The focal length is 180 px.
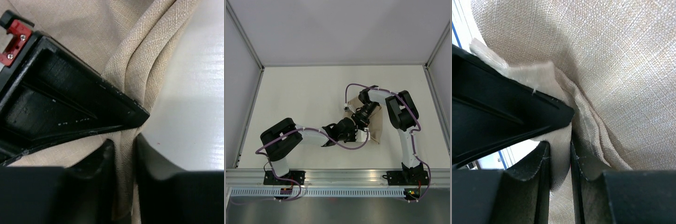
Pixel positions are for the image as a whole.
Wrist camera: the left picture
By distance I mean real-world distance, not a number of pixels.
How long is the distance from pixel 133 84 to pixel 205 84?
51 millimetres

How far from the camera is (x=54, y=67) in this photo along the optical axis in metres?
0.09

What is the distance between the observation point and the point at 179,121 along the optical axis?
0.13 meters

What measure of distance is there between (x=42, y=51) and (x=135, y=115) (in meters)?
0.07

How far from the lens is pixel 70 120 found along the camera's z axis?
10.9 centimetres

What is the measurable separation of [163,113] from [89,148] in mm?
73

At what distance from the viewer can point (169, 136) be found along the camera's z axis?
0.14 meters

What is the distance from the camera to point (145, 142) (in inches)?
4.64

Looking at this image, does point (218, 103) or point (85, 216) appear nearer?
point (85, 216)

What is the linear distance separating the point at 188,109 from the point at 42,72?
99mm

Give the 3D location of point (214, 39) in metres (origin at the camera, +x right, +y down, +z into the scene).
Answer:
(0.070, -0.049, 0.118)

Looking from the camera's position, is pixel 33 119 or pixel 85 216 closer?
pixel 85 216

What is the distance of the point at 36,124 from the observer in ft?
0.34

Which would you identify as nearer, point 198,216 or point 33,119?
point 198,216

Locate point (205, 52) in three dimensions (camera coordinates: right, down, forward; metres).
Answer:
(0.065, -0.042, 0.121)

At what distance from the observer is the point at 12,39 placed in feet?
0.27

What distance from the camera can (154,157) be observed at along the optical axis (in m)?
0.09

